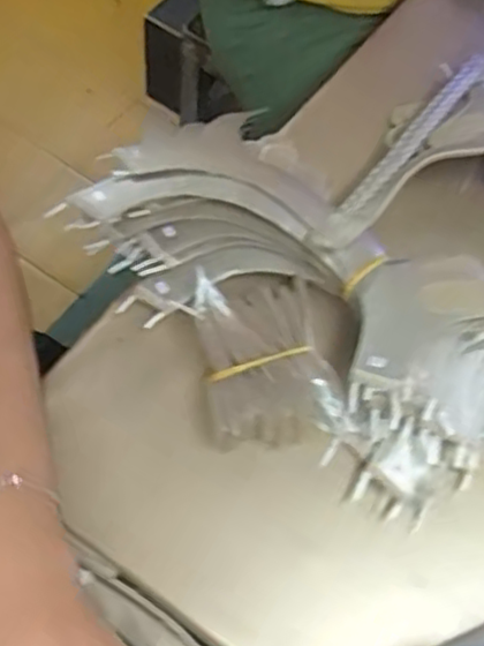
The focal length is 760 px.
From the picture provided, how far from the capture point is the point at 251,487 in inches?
15.56

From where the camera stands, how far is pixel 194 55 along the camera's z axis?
35.44 inches

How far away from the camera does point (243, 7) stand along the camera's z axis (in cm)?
73.7

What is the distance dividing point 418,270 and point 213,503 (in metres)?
0.17

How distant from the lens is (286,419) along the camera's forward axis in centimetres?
38.3

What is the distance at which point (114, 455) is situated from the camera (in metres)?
0.40

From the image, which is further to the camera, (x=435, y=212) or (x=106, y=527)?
(x=435, y=212)

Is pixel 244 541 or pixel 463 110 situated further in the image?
pixel 463 110

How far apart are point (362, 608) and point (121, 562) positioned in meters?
0.12

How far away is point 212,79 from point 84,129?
613 millimetres

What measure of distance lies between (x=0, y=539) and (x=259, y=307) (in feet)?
0.63

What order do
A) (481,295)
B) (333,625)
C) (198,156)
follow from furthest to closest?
(198,156) → (481,295) → (333,625)

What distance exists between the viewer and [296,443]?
408mm

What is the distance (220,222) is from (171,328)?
67mm

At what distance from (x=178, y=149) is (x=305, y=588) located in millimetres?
264

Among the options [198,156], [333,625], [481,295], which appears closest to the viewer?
[333,625]

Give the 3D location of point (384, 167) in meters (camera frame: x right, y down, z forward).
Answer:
(0.085, -0.092, 0.458)

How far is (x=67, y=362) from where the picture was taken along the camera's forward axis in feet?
1.41

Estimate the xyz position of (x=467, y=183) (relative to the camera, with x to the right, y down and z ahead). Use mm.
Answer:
(147, -90, 499)

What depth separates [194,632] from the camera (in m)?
0.37

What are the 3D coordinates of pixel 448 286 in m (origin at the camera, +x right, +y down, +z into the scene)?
(0.111, -0.019, 0.408)

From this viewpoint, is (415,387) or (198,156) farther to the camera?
(198,156)

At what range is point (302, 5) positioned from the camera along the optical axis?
0.71 meters
